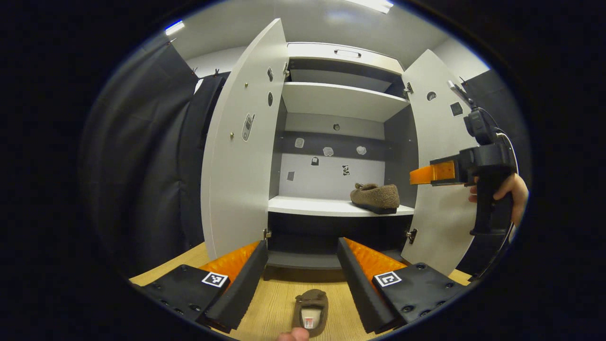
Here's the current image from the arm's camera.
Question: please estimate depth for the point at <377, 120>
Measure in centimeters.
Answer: 68.5

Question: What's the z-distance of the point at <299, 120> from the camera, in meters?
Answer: 0.726

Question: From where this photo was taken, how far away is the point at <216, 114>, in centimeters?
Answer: 15.6

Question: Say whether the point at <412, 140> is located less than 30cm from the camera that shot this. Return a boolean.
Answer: False

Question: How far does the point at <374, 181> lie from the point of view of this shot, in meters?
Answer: 0.719

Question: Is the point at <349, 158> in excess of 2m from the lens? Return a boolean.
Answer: False

